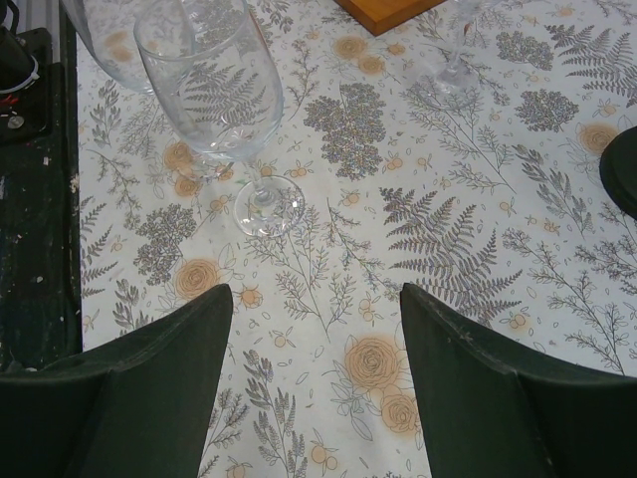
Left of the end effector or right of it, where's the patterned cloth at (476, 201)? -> right
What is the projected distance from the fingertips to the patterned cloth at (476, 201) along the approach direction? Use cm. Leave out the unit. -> 18.3
